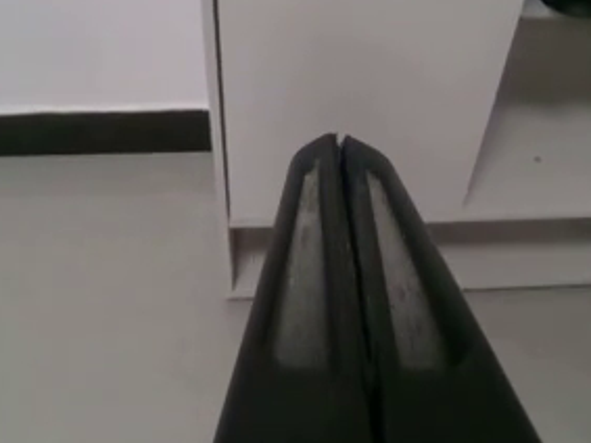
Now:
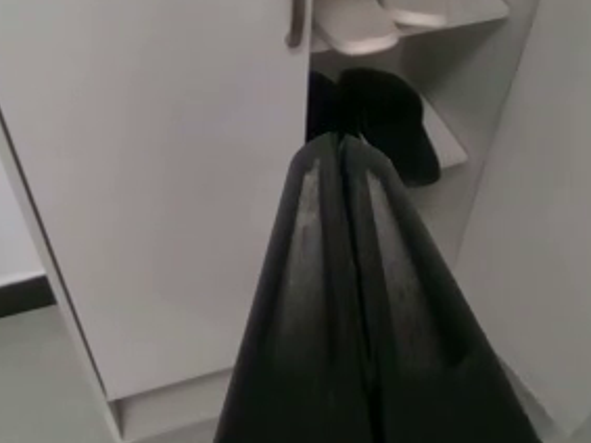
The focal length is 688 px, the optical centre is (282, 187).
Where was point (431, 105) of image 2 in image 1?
out of view
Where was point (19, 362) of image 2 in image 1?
[143, 198]
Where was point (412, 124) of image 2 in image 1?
out of view
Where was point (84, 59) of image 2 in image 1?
out of view
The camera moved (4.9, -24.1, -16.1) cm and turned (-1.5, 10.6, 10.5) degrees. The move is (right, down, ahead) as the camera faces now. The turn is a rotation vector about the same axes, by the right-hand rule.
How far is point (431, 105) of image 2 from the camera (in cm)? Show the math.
Match in image 1: out of view, so can't triangulate
Depth ~ 99.9 cm
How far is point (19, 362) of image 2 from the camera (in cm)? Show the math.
Match in image 1: (143, 198)
Lens distortion: small
With the camera's turn undone = (143, 198) rotated by (1.5, -10.6, -10.5) degrees = (8, 219)
Shift in y = 219 - 362 = -143 px
Pixels from centre = 219 - 187 = 32 px
Depth = (focal length * move down - pixels from centre * move ahead) / shift = (688 * (-24.1) - 32 * (-16.1)) / (-143) = (-16580.8 - (-515.2)) / (-143) = -16065.6 / (-143) = 112.3 cm
